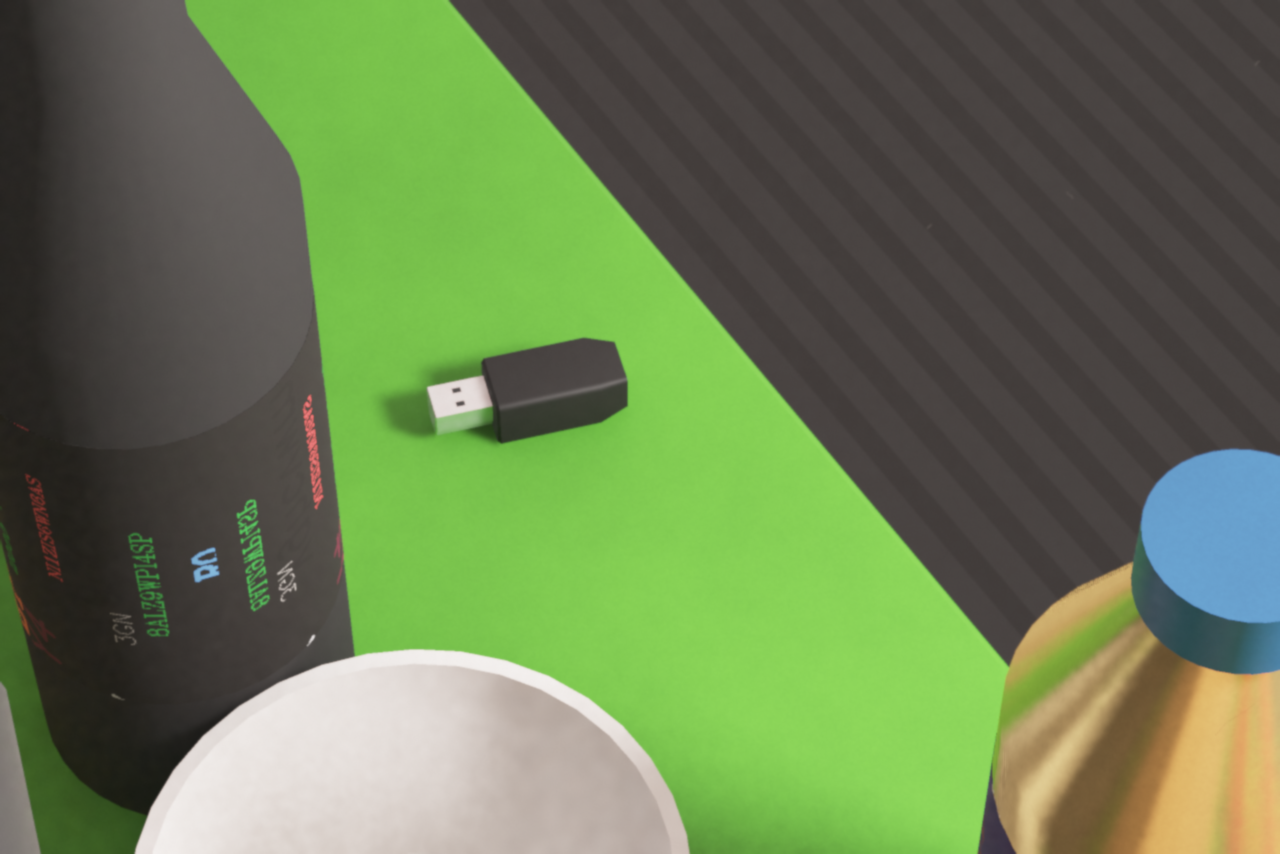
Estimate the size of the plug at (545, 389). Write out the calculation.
Physical span: about 4.0 cm
Edges: (430, 413), (625, 373)
Span in the image = sqrt((625 - 430)^2 + (413 - 373)^2) = 199 px
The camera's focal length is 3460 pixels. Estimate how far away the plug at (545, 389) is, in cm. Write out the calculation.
Distance from the camera = focal length * physical span / span in the image = 3460 * 4.0 / 199 = 69.5 cm
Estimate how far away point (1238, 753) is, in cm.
49.7
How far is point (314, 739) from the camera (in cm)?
62.9
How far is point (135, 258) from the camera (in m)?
0.528
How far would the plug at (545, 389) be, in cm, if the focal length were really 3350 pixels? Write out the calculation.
Distance from the camera = focal length * physical span / span in the image = 3350 * 4.0 / 199 = 67.3 cm
